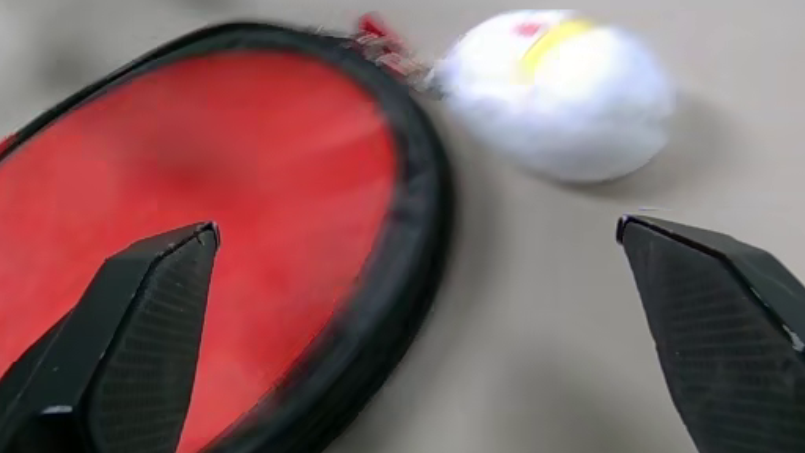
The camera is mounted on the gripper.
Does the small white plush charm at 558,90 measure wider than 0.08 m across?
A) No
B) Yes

A

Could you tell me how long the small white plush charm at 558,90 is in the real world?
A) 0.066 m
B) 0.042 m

A

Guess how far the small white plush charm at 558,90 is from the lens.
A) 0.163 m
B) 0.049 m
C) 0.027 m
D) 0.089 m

A

